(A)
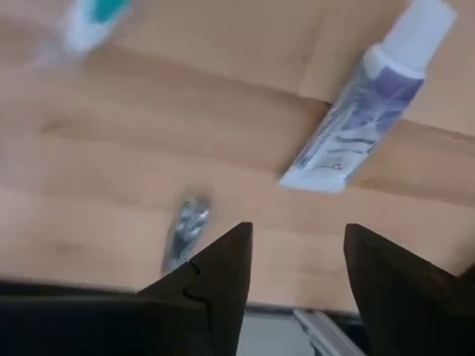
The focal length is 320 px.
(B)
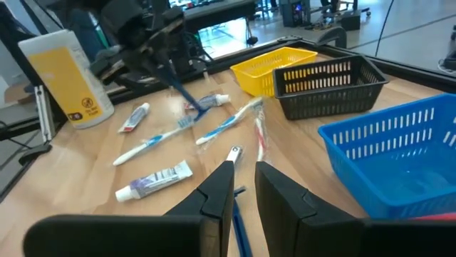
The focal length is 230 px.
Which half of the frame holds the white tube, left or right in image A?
right
